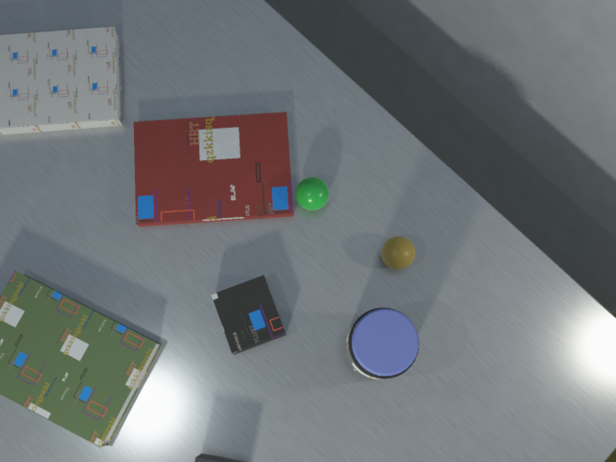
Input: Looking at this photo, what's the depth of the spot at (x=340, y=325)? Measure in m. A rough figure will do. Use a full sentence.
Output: In camera coordinates, the spot at (x=340, y=325) has a depth of 0.94 metres.
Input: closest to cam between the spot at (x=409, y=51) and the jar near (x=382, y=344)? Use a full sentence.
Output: Between the spot at (x=409, y=51) and the jar near (x=382, y=344), the one that comes first in depth is the jar near (x=382, y=344).
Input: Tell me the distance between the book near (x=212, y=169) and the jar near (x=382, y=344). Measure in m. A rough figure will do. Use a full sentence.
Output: Taking depth into account, the book near (x=212, y=169) and the jar near (x=382, y=344) are 0.33 metres apart.
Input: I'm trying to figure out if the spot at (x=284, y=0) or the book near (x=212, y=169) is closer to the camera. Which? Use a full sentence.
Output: In this photo, of the spot at (x=284, y=0) and the book near (x=212, y=169), the one closer to the camera is the book near (x=212, y=169).
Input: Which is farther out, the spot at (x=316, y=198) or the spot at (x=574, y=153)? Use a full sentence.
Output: In this photo, of the spot at (x=316, y=198) and the spot at (x=574, y=153), the more distant one is the spot at (x=574, y=153).
